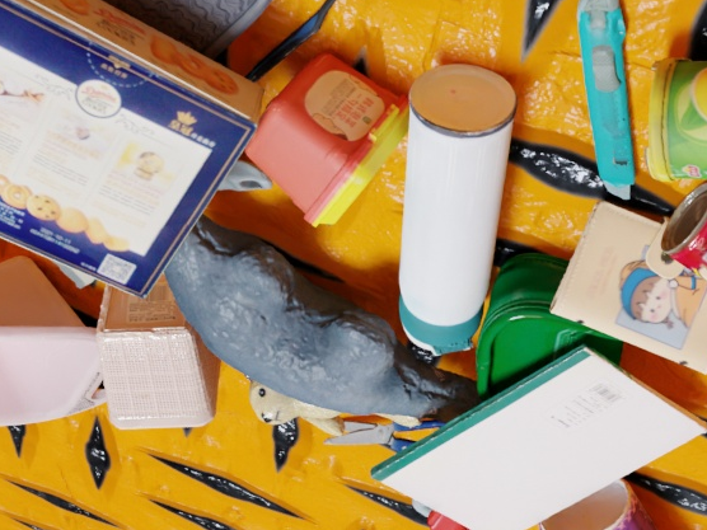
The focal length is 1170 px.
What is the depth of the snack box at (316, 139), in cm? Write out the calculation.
Edges: (372, 80), (283, 192)
True size across the view: about 9.2 cm
Size in pixels = sqrt((372 - 283)^2 + (192 - 80)^2) = 143 px
Distance = focal length * true size / size in pixels = 1170 * 9.2 / 143 = 75.3 cm
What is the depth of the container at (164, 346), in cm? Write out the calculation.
Edges: (160, 279), (160, 429)
True size across the view: about 12.6 cm
Size in pixels = 429 - 279 = 150 px
Distance = focal length * true size / size in pixels = 1170 * 12.6 / 150 = 98.3 cm
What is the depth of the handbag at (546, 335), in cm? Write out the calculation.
Edges: (476, 345), (623, 345)
True size across the view: about 10.6 cm
Size in pixels = 623 - 476 = 147 px
Distance = focal length * true size / size in pixels = 1170 * 10.6 / 147 = 84.4 cm
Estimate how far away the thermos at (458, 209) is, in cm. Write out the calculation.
Edges: (463, 63), (447, 354)
True size across the view: about 19.8 cm
Size in pixels = sqrt((463 - 447)^2 + (354 - 63)^2) = 291 px
Distance = focal length * true size / size in pixels = 1170 * 19.8 / 291 = 79.6 cm
